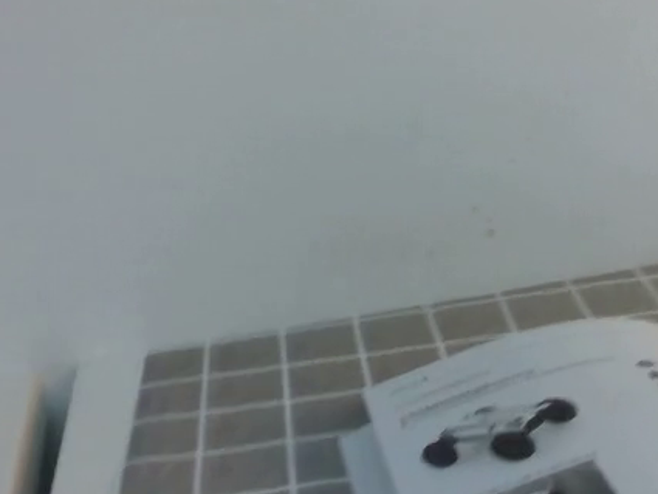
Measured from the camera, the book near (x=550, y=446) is 42 cm away.
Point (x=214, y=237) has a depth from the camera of 59 cm.
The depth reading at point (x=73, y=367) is 62 cm.
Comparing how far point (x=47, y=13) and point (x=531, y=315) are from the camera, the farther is point (x=531, y=315).
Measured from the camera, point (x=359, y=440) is 51 cm away.
